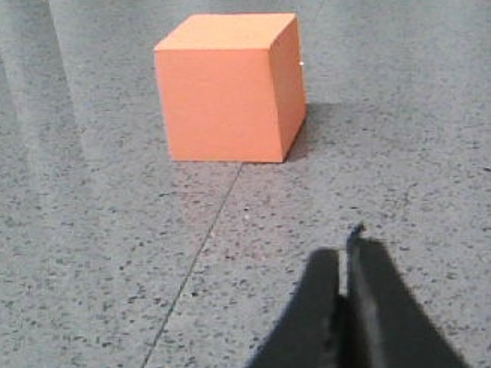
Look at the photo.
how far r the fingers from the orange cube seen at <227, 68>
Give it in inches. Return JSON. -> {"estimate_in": 10.1}
